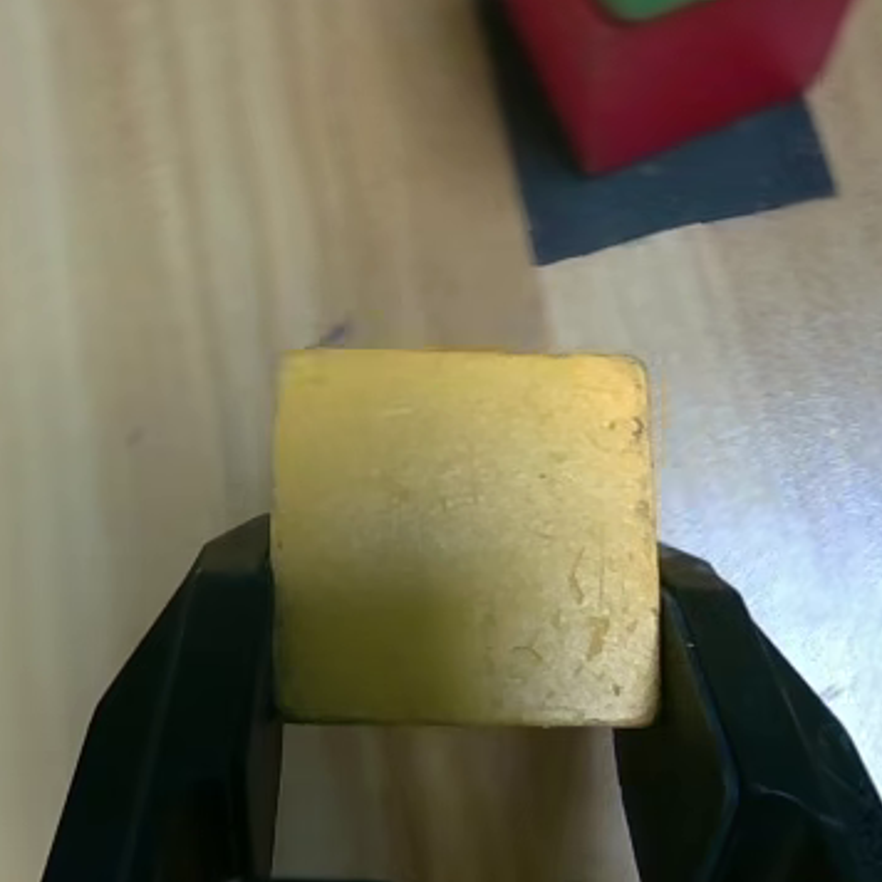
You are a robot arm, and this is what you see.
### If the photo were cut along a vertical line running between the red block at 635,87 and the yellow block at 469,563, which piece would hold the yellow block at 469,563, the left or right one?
left

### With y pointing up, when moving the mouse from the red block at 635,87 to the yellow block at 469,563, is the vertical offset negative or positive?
negative

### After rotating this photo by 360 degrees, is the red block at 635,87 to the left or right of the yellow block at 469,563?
right

